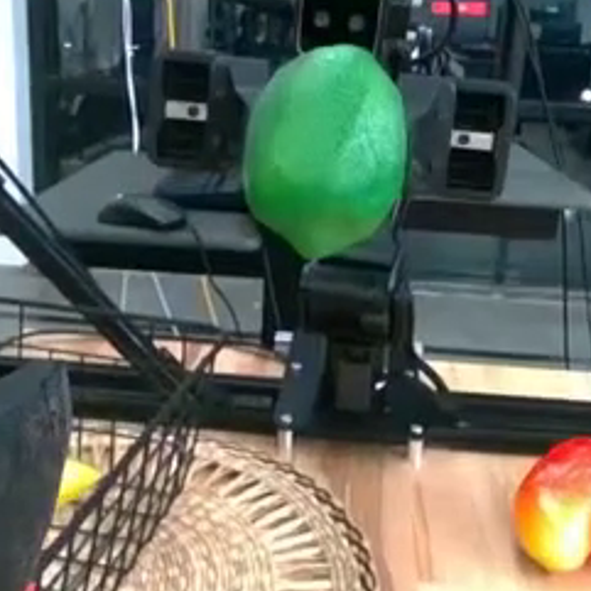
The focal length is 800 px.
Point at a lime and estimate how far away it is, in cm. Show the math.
Location: (324, 148)
Edge pixels: (326, 47), (326, 256)
Span in pixels = 256 - 47 = 209 px
True span ≈ 8.0 cm
Depth = focal length · true span / span in pixels = 800 · 8.0 / 209 = 30.6 cm
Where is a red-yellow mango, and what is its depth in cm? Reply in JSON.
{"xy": [570, 506], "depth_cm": 51.1}
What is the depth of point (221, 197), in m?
1.143
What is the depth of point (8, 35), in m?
3.561
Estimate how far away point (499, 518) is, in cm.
56.6
